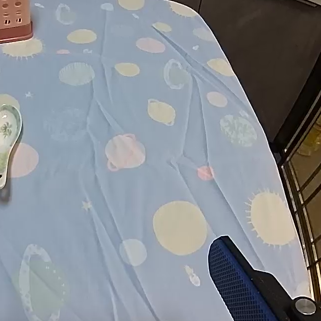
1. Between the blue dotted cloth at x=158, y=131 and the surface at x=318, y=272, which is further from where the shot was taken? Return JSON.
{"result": "surface at x=318, y=272"}
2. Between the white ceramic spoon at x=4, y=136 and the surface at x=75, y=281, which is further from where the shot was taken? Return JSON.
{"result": "white ceramic spoon at x=4, y=136"}
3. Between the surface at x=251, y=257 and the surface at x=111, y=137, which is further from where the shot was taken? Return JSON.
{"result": "surface at x=111, y=137"}
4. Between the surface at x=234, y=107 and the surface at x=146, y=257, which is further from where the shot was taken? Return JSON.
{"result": "surface at x=234, y=107"}
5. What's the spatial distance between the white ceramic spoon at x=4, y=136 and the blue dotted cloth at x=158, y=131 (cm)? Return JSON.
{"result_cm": 16.7}
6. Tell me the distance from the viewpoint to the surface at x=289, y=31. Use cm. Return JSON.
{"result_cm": 95.2}
